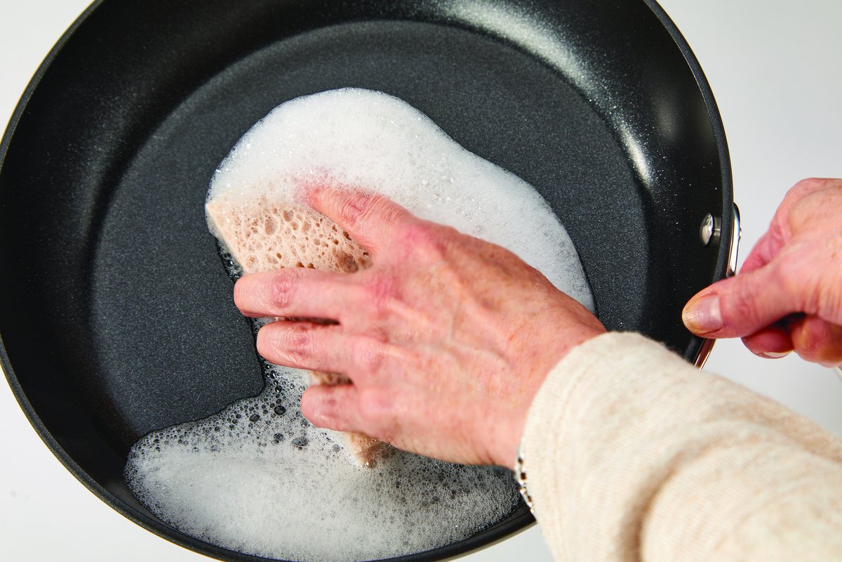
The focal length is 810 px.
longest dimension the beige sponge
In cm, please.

about 11 centimeters

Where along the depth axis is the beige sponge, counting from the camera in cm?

about 31 centimeters

